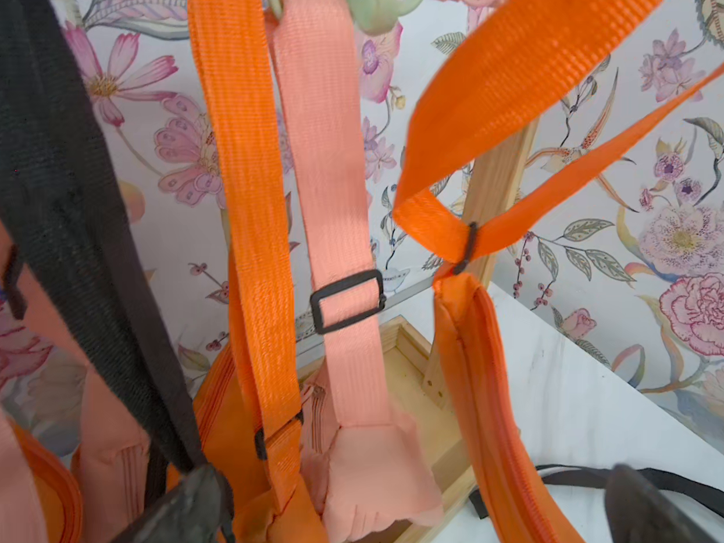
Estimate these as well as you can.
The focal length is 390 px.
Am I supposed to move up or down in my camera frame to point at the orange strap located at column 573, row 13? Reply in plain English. Aiming the end effector at the orange strap located at column 573, row 13 requires, in the camera image, a move up.
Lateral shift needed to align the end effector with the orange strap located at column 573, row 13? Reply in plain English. The lateral shift required before the jaws line up with the orange strap located at column 573, row 13 is 3.4 centimetres right.
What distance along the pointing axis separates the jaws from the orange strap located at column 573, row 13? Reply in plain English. Looking down the gripper's axis, the fingertips are behind the orange strap located at column 573, row 13 by 3.5 centimetres.
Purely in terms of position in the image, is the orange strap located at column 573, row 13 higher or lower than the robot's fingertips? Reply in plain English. In the image, the orange strap located at column 573, row 13 appears higher than the robot's fingertips.
